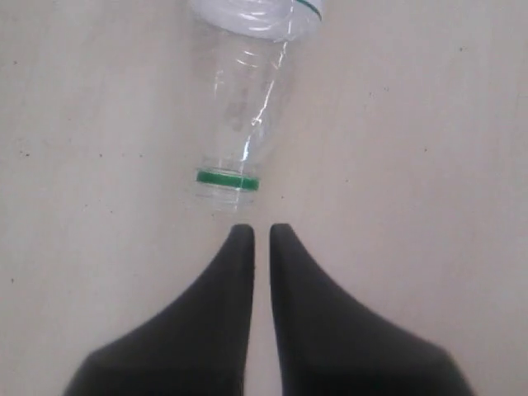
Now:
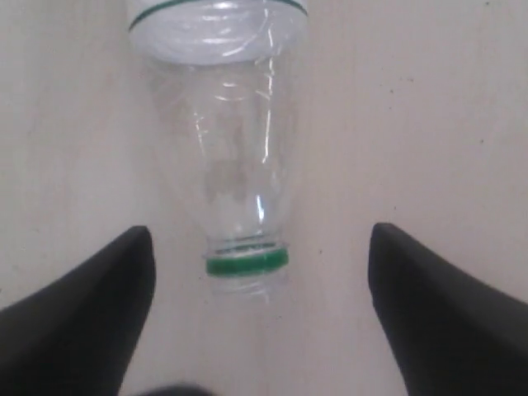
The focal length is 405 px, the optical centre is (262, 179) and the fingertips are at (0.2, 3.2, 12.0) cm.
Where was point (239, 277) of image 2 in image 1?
[219, 188]
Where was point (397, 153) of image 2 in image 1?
[360, 143]
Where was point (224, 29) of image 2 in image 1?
[258, 11]
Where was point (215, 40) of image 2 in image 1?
[249, 16]
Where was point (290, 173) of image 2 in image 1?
[275, 131]
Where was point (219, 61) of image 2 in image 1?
[247, 33]
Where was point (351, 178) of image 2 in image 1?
[320, 151]
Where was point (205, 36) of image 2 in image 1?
[242, 11]
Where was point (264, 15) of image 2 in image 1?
[289, 10]
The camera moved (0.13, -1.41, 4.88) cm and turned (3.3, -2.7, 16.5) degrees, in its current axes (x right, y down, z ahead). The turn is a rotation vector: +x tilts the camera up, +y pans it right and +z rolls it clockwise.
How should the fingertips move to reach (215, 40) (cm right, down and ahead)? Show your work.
Same point in image 1: (249, 16)
Lens distortion: small
Corrected for the turn = (249, 16) rotated by (-3.3, 2.7, -16.5) degrees = (227, 50)
Parallax in x = 227 − 215 = 12 px
Pixels from centre = 227 − 262 = -35 px
Depth = (focal length × move right − pixels from centre × move ahead) ÷ parallax = (405 × 0.13 − (-35) × 4.88) ÷ 12 = (52.65 − (-170.8)) ÷ 12 = 223.45 ÷ 12 = 18.6 cm
Right of the camera = (x − centre x) × depth ÷ focal length = (215 − 262) × 18.6 ÷ 405 = -2.2 cm
Down from the camera = (y − centre y) × depth ÷ focal length = (40 − 179) × 18.6 ÷ 405 = -6.4 cm
From the fingertips = (right, down, depth) − fingertips = (-2.2, -6.4, 18.6) − (0.2, 3.2, 12.0) = (-2.4, -9.6, 6.6) cm
Between the fingers? no
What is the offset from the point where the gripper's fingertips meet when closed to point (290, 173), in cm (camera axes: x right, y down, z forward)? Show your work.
Same point in image 1: (275, 131)
Lens distortion: small
Corrected for the turn = (275, 131) rotated by (-3.3, 2.7, -16.5) degrees = (283, 150)
Parallax in y = 150 − 173 = -23 px
Pixels from centre = 150 − 179 = -29 px
Depth = (focal length × move down − pixels from centre × move ahead) ÷ parallax = (405 × (-1.41) − (-29) × 4.88) ÷ (-23) = (-571.05 − (-141.52)) ÷ (-23) = -429.53 ÷ (-23) = 18.7 cm
Right of the camera = (x − centre x) × depth ÷ focal length = (290 − 262) × 18.7 ÷ 405 = 1.3 cm
Down from the camera = (y − centre y) × depth ÷ focal length = (173 − 179) × 18.7 ÷ 405 = -0.3 cm
From the fingertips = (right, down, depth) − fingertips = (1.3, -0.3, 18.7) − (0.2, 3.2, 12.0) = (1.1, -3.5, 6.7) cm
Between the fingers? no
